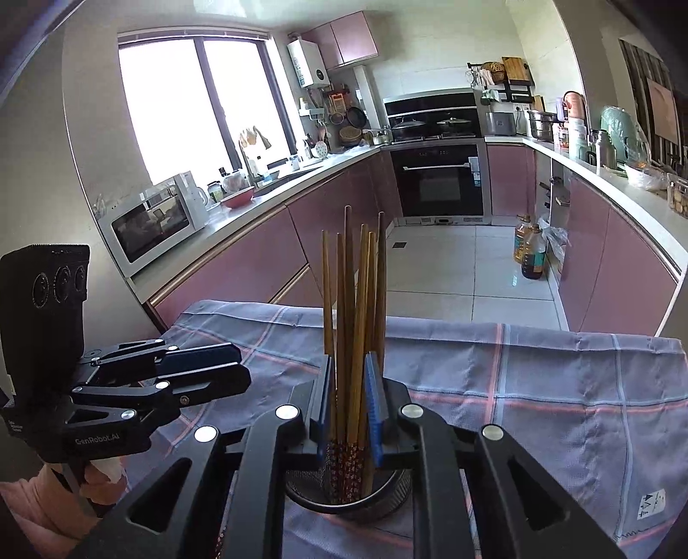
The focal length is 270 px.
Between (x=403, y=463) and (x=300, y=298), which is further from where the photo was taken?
(x=300, y=298)

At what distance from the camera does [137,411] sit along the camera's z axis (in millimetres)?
83

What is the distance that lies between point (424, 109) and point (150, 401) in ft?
8.673

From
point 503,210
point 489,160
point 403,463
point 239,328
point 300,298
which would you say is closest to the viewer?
point 403,463

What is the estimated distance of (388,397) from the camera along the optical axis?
0.087 metres

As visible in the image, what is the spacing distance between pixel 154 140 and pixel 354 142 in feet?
6.112

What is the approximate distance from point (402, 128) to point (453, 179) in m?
0.625

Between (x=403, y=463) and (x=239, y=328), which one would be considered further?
(x=239, y=328)

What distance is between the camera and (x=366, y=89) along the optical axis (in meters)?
2.016

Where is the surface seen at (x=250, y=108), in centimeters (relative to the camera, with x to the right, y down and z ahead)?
(-73.6, -147.3, 156.4)

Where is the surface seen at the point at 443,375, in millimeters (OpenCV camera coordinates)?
(103, 82, 257)

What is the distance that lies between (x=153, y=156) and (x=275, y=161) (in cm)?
102.5

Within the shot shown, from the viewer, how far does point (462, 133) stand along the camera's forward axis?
1710 millimetres

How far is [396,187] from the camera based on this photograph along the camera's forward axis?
2.128 m

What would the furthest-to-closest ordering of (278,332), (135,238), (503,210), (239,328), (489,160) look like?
1. (503,210)
2. (489,160)
3. (135,238)
4. (239,328)
5. (278,332)

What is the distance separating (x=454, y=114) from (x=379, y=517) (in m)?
2.566

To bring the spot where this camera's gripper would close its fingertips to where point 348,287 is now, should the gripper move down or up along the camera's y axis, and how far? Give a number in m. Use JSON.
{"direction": "up", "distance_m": 0.043}

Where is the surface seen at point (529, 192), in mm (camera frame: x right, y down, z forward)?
(1458, -830, 1591)

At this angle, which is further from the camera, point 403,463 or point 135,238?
point 135,238

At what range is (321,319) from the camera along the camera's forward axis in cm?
37.4

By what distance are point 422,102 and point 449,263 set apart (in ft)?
5.129

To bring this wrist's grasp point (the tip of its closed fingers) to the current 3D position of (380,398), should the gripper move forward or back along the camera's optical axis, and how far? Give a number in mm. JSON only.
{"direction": "back", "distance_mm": 44}

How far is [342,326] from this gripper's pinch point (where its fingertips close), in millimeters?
37

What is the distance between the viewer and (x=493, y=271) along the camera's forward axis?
1.499 meters

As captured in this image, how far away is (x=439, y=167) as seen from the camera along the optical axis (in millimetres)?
1862

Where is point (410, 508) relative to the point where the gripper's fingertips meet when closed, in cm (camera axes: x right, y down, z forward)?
(5.2, 13.5, 3.2)

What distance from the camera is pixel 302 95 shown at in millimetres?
1799
